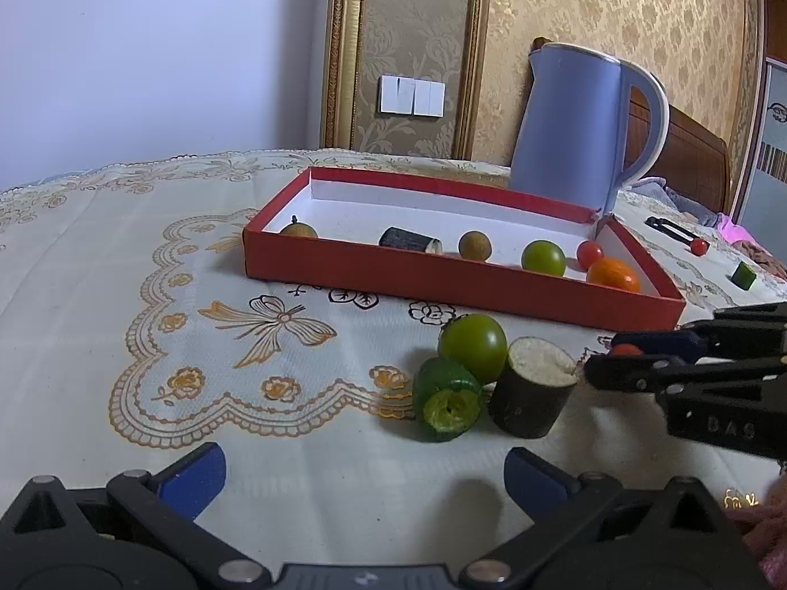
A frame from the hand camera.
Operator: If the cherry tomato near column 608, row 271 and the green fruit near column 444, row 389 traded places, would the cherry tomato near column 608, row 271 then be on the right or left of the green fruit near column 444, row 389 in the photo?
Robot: left
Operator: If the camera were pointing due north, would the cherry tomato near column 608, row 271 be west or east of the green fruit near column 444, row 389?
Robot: east
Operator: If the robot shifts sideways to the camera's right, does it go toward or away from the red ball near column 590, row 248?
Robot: toward
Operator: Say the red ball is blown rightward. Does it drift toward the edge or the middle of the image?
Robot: the edge
